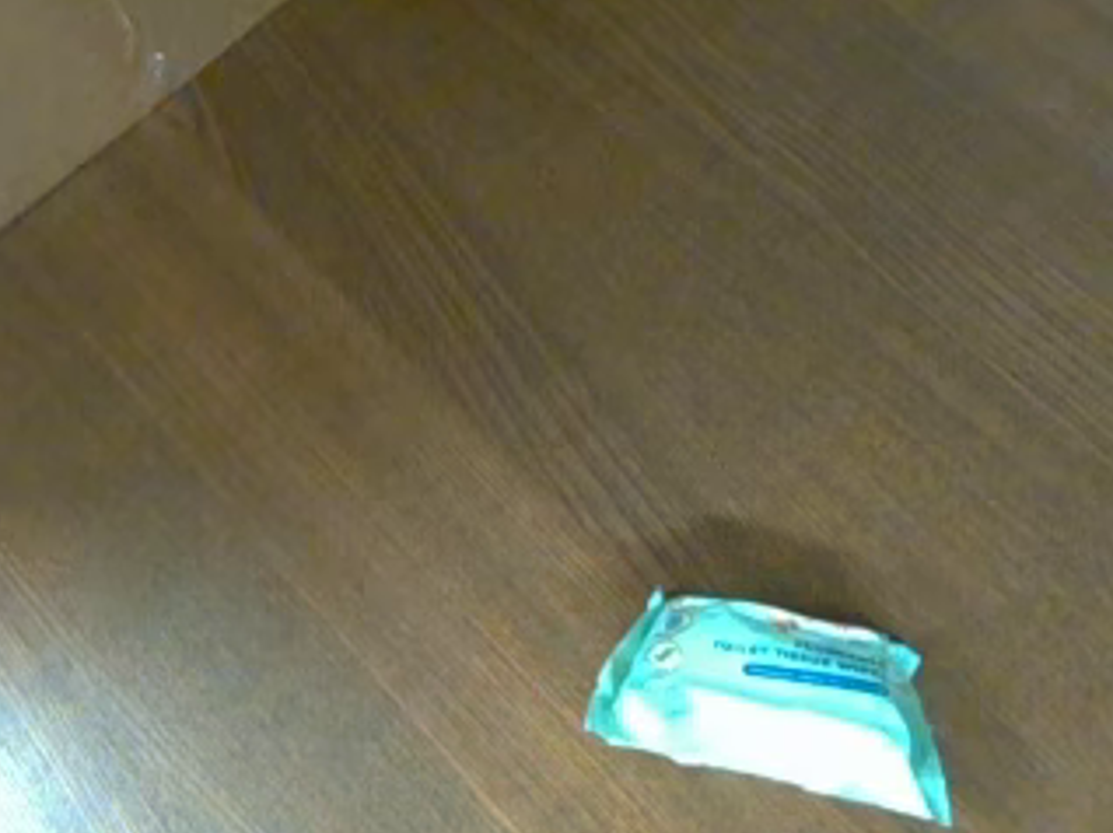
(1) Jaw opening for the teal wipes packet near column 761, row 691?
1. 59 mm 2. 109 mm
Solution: 1
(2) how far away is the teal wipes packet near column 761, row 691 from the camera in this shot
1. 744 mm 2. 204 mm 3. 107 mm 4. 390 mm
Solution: 4
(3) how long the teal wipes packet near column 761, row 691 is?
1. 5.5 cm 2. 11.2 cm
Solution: 2
